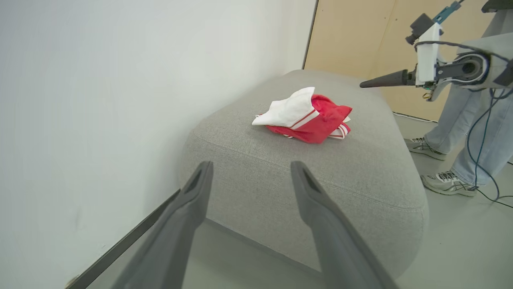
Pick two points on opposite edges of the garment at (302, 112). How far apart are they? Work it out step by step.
Physical size ≈ 17.5 cm
Endpoints: (272, 102), (349, 129)
Size in the image = sqrt((349 - 272)^2 + (129 - 102)^2) = 82 px
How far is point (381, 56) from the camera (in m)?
1.506
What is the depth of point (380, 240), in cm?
33.0
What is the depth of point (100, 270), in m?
0.459
